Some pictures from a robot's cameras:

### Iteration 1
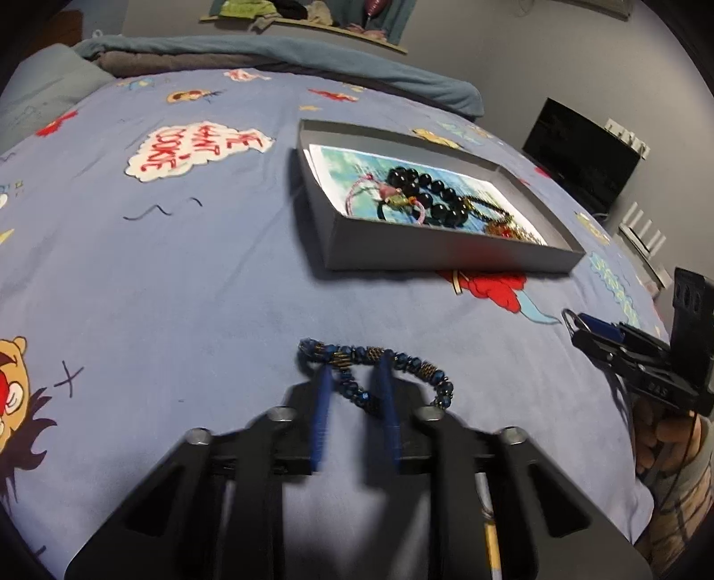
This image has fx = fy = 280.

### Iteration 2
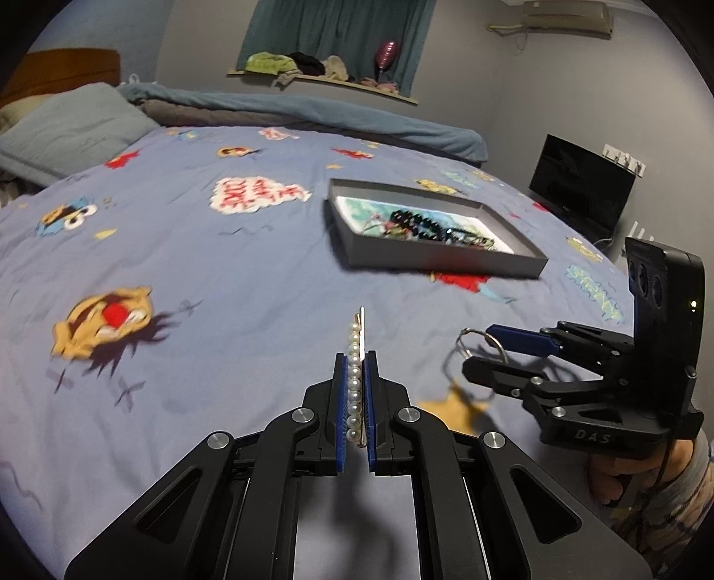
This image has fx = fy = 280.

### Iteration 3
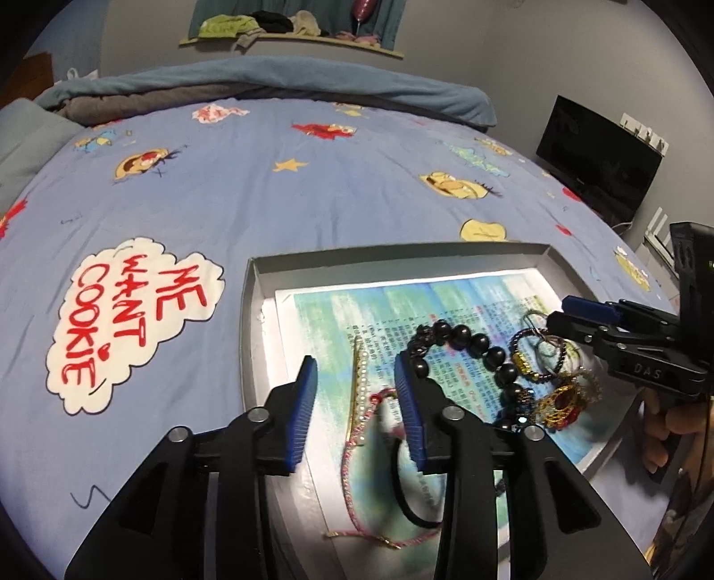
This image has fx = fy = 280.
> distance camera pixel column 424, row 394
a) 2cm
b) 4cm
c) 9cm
c)
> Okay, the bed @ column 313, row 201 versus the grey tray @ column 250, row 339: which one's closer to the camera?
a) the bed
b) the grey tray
b)
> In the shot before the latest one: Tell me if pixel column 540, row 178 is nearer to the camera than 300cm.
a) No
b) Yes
b)
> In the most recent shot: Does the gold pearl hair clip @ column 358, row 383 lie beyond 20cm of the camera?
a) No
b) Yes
a)
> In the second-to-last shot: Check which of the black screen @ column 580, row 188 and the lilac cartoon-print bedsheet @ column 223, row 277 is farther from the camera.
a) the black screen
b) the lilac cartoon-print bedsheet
a)
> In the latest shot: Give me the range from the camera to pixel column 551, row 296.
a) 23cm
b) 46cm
a)
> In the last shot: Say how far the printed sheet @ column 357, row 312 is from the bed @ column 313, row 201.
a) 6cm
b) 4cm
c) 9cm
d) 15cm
d)
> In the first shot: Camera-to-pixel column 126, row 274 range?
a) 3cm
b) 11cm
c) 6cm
b)
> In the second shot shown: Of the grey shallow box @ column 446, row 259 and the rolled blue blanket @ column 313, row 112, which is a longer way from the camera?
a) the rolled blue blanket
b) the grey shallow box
a)
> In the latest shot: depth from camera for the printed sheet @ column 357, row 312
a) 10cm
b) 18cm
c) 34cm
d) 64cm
b)
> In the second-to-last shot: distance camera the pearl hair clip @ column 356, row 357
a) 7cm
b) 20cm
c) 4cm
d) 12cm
d)
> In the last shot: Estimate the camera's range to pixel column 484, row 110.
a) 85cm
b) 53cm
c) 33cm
a)
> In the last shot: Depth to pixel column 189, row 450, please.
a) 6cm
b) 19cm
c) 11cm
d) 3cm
a)
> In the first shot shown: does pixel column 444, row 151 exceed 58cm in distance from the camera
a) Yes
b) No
b)
